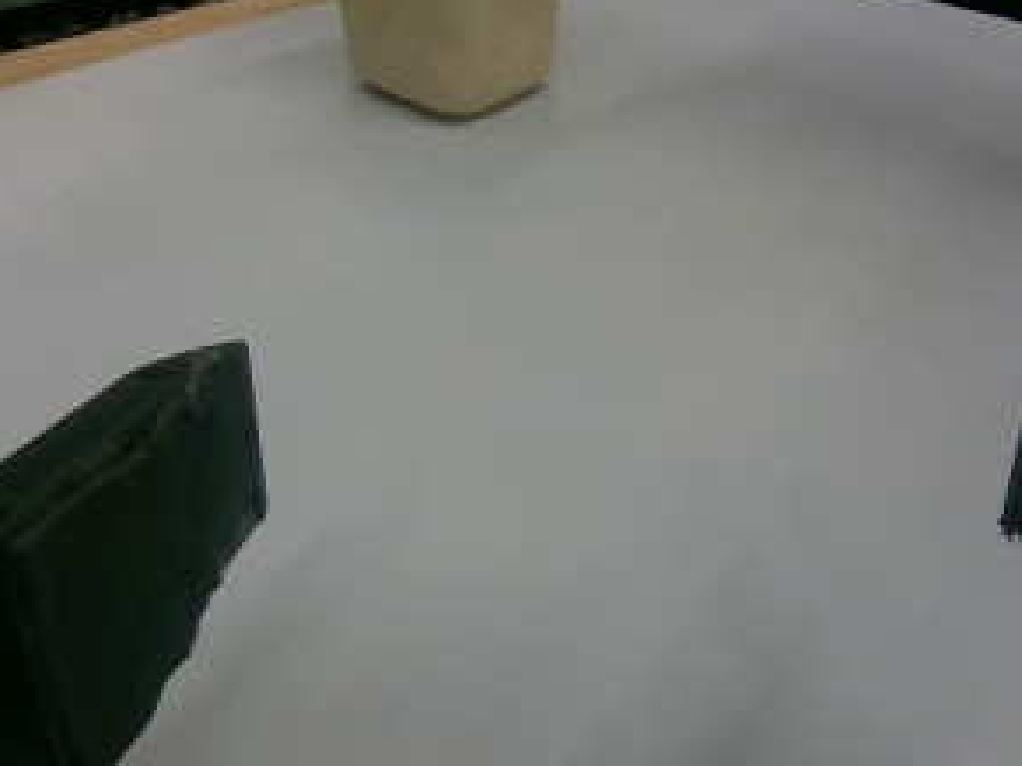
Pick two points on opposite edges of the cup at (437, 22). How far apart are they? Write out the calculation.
Physical size ≈ 9.9 cm
Opposite edges: (344, 22), (558, 22)
Size in the image = 558 - 344 = 214 px
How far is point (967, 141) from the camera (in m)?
0.375
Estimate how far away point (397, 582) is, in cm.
17.5
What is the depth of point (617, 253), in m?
0.282
